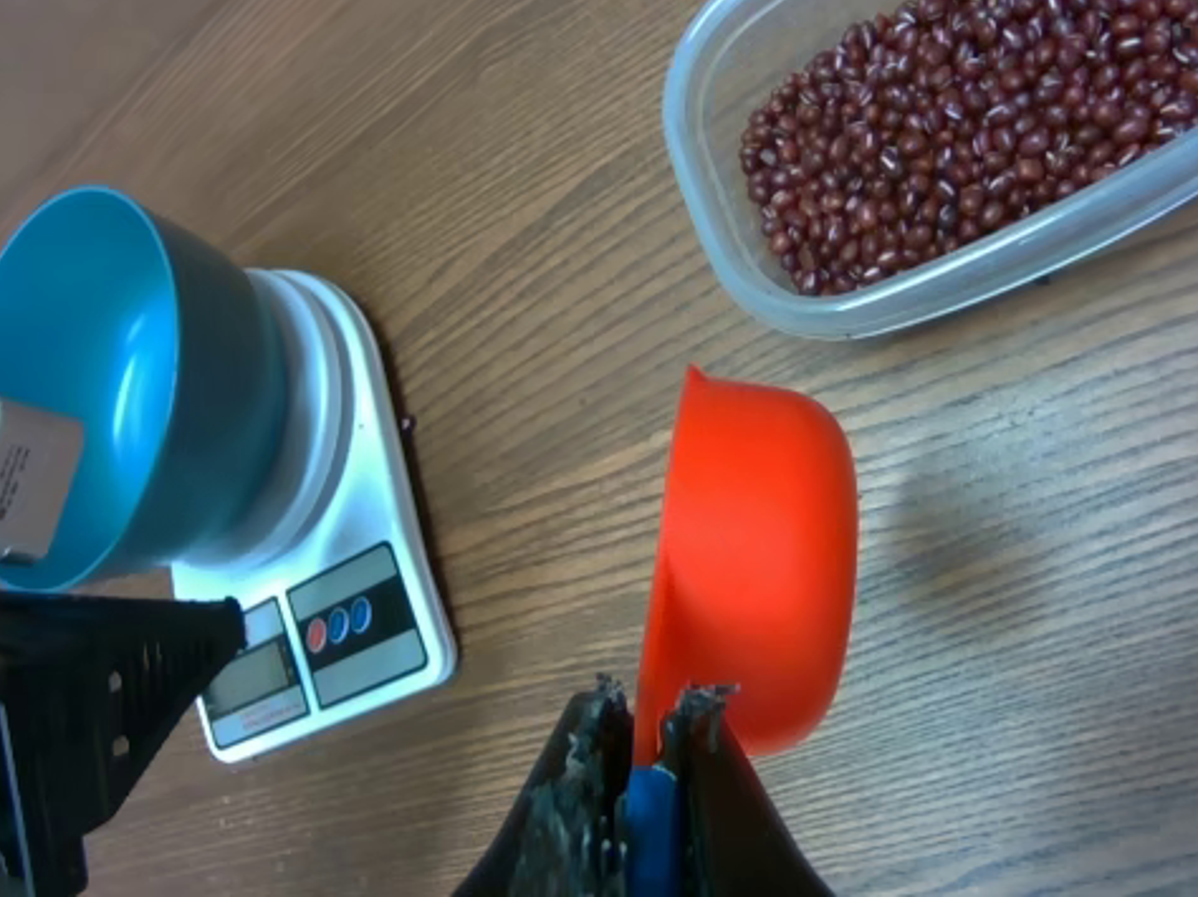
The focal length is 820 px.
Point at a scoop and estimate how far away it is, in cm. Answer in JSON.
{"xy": [751, 615], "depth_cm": 11.3}
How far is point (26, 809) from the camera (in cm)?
19.8
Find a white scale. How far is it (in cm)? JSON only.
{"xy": [317, 564], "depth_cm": 36.0}
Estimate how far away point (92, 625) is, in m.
0.23
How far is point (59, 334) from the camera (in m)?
0.38
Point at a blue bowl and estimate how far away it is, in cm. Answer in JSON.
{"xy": [122, 327], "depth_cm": 39.2}
